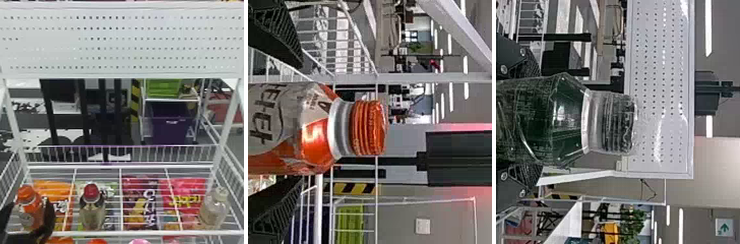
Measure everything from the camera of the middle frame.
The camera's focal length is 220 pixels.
how far the point at x=475, y=95 from the point at x=282, y=105
Give it in m. Answer in JSON. Answer: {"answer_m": 5.58}
how far the point at x=394, y=169 from the orange bottle near x=276, y=130
Give it in m. Answer in JSON. Answer: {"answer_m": 1.91}
how far the point at x=403, y=222 from the point at x=414, y=111
Give it in m. Answer in JSON. Answer: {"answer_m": 6.69}
how far the point at x=357, y=80 from the point at x=445, y=65
Give it in m. Answer in JSON. Answer: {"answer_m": 8.25}
